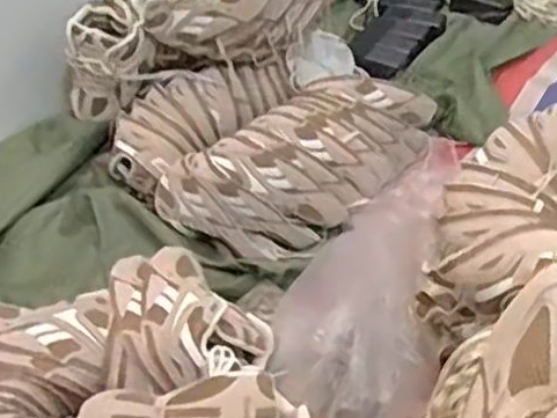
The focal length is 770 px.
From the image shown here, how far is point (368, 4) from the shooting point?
65.49 inches

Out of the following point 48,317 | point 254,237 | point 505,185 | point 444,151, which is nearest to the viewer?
point 505,185

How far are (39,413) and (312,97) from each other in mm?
630

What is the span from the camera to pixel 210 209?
115.4 centimetres

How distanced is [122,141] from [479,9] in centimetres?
81.5

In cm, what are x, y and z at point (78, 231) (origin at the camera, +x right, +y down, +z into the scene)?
(-32.3, 3.5, 124.8)

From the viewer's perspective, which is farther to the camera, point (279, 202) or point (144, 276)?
point (279, 202)

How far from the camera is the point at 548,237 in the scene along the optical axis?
2.604 ft

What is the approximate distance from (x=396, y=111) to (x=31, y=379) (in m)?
0.708

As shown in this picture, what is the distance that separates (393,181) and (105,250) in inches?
18.49

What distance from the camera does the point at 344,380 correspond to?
34.63 inches

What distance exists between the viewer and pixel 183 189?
114.2 cm

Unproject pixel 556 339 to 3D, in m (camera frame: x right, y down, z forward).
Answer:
(0.133, 0.063, 0.371)

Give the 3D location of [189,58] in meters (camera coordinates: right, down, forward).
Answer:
(-0.152, -0.256, 1.314)

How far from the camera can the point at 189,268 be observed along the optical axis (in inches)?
40.69

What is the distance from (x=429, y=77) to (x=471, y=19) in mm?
248

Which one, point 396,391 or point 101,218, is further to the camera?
point 101,218

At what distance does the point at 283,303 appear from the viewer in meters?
1.013

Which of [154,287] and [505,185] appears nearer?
[505,185]

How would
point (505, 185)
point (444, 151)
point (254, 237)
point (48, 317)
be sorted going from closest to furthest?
point (505, 185) → point (48, 317) → point (254, 237) → point (444, 151)

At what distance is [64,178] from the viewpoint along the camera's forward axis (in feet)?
4.325

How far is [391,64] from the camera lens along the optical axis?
1.471m

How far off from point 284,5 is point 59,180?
47.7 centimetres
